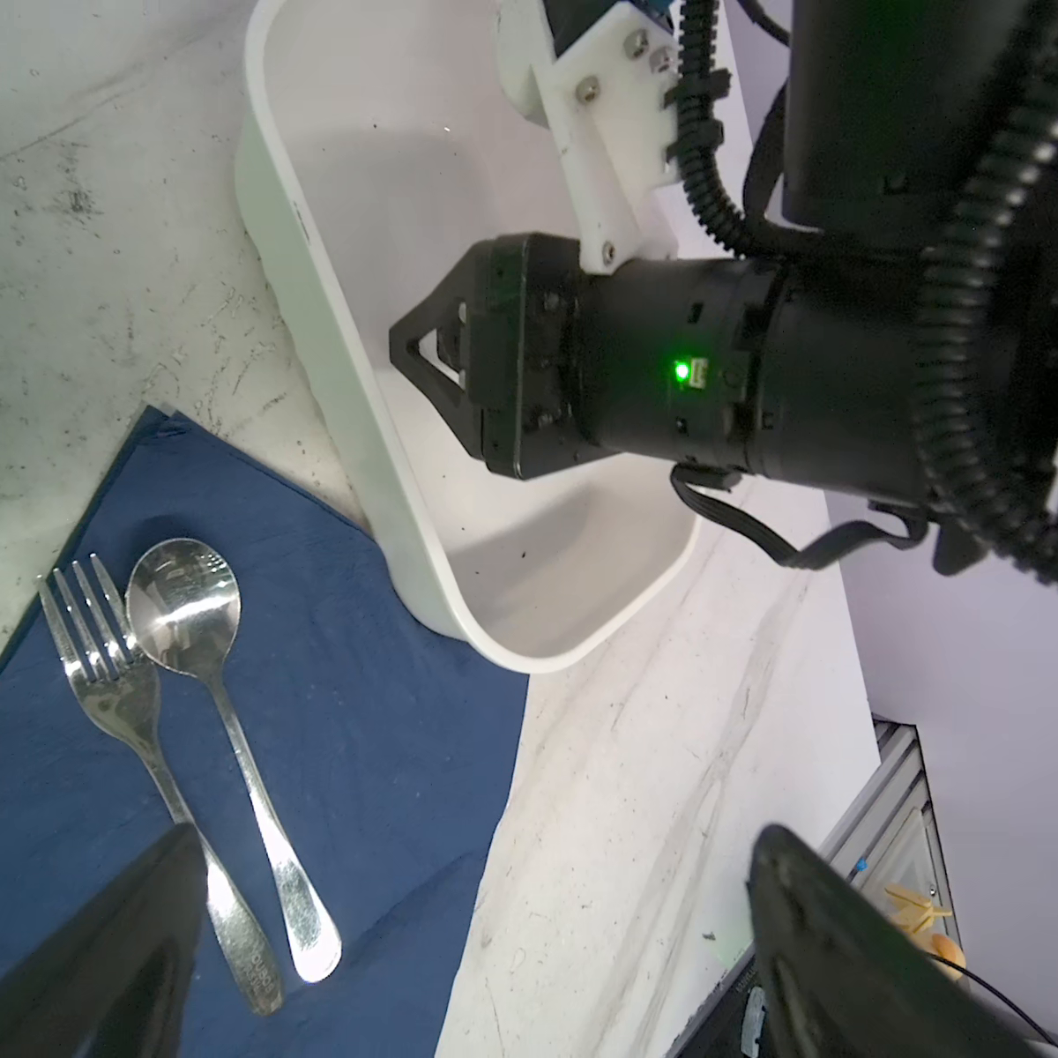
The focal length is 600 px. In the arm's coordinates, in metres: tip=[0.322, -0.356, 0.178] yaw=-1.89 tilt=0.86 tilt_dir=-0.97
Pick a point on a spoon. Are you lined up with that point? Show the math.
Spoon: at (180, 597)
Where the gripper would land if lowered vertically: (235, 738)
Error right in the picture ~ -0.025 m
Error up in the picture ~ 0.047 m
Picture right, in the arm's axes = (cos(yaw), sin(yaw)) = (cos(-1.89), sin(-1.89)) = (-0.314, -0.949)
Picture up, in the arm's axes = (-sin(yaw), cos(yaw)) = (0.949, -0.314)
Move = error right * picture right + error up * picture up = -0.025 * (-0.314, -0.949) + 0.047 * (0.949, -0.314) = (0.052, 0.009) m
Goal = tip + move = (0.322, -0.356) + (0.052, 0.009) = (0.374, -0.347) m
Distance to move = sqrt(0.052**2 + 0.009**2) = 0.053 m
Lined up (within 0.02 m)? 0.053 >= 0.02, so no
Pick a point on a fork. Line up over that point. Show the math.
Fork: at (115, 685)
Where the gripper would land if lowered vertically: (235, 738)
Error right in the picture ~ -0.039 m
Error up in the picture ~ 0.020 m
Picture right, in the arm's axes = (cos(yaw), sin(yaw)) = (cos(-1.89), sin(-1.89)) = (-0.314, -0.949)
Picture up, in the arm's axes = (-sin(yaw), cos(yaw)) = (0.949, -0.314)
Move = error right * picture right + error up * picture up = -0.039 * (-0.314, -0.949) + 0.020 * (0.949, -0.314) = (0.031, 0.031) m
Goal = tip + move = (0.322, -0.356) + (0.031, 0.031) = (0.353, -0.325) m
Distance to move = sqrt(0.031**2 + 0.031**2) = 0.044 m
Lined up before moving (within 0.02 m)? 0.044 >= 0.02, so no
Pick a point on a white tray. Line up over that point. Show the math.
White tray: at (391, 163)
Where the gripper would land if lowered vertically: (235, 738)
Error right in the picture ~ 0.052 m
Error up in the picture ~ 0.239 m
Picture right, in the arm's axes = (cos(yaw), sin(yaw)) = (cos(-1.89), sin(-1.89)) = (-0.314, -0.949)
Picture up, in the arm's axes = (-sin(yaw), cos(yaw)) = (0.949, -0.314)
Move = error right * picture right + error up * picture up = 0.052 * (-0.314, -0.949) + 0.239 * (0.949, -0.314) = (0.210, -0.124) m
Goal = tip + move = (0.322, -0.356) + (0.210, -0.124) = (0.532, -0.480) m
Distance to move = sqrt(0.210**2 + (-0.124)**2) = 0.244 m
Lined up before moving (within 0.02 m)? 0.244 >= 0.02, so no
